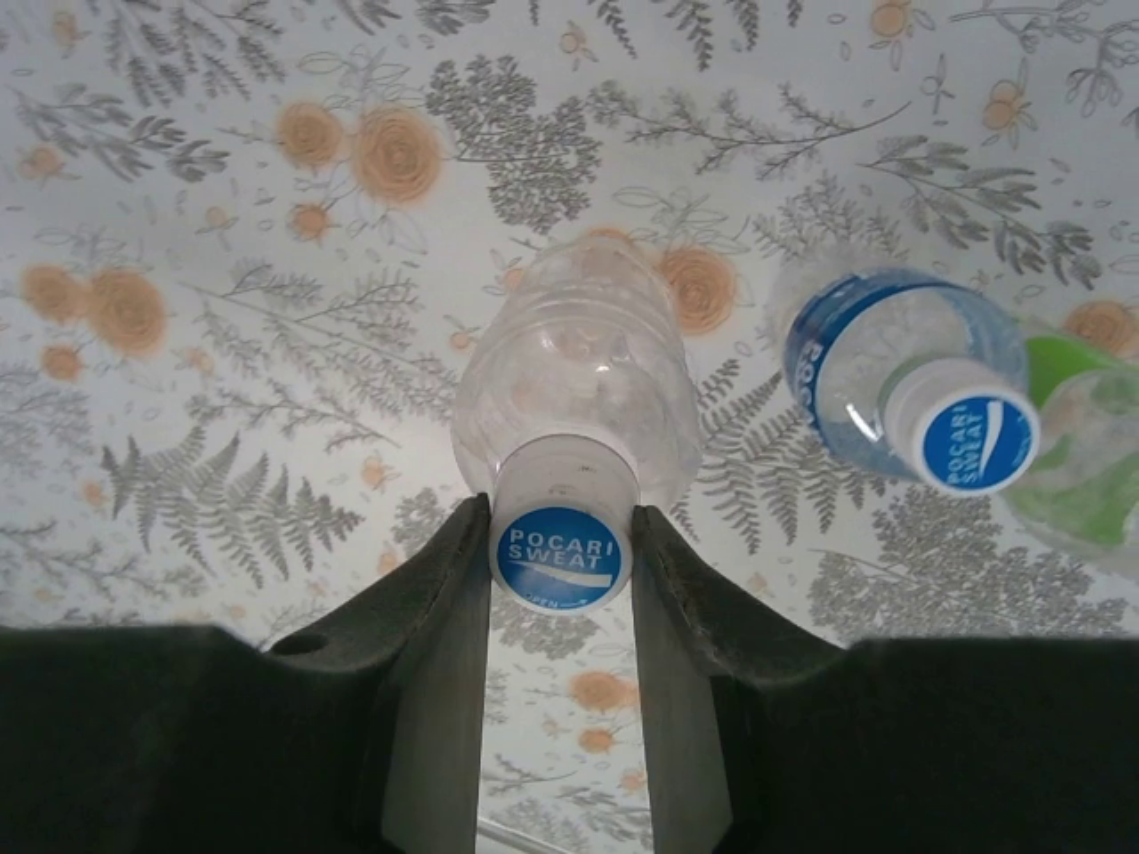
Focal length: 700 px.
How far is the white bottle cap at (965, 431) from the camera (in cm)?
16.4
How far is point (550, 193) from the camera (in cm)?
31.2
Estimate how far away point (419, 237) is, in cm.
32.8
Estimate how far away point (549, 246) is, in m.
0.321
